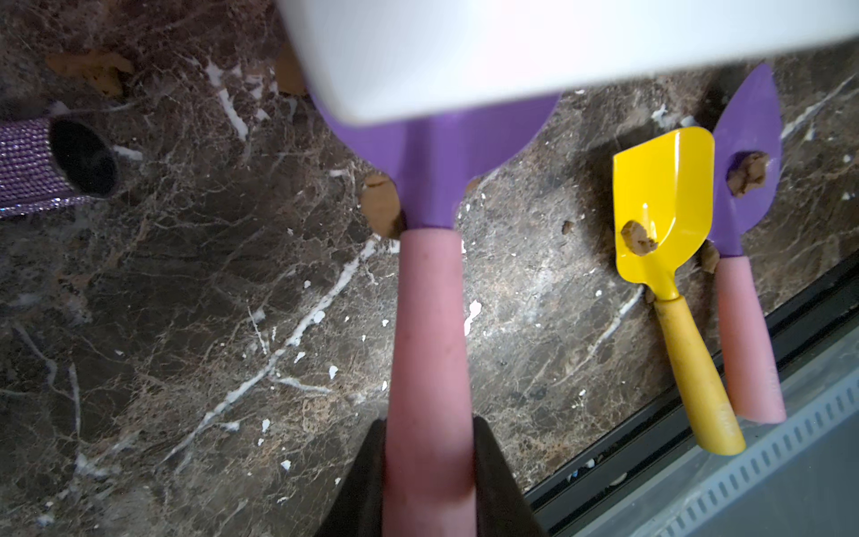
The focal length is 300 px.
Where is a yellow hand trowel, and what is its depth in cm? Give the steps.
Location: (663, 172)
Edge pixels: (658, 137), (686, 412)
Span in the image = √((686 - 658)² + (412 - 137)²) = 276 px
Actual span ≈ 17.7 cm
Distance = focal length · actual span / span in the image = 300 · 17.7 / 276 = 19.2 cm
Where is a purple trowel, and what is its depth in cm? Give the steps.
Location: (747, 131)
Edge pixels: (743, 81), (748, 418)
Span in the image = √((748 - 743)² + (418 - 81)²) = 337 px
Actual span ≈ 20.2 cm
Distance = focal length · actual span / span in the image = 300 · 20.2 / 337 = 18.0 cm
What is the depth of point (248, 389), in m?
0.191
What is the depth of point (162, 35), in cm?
15.6
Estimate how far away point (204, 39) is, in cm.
15.8
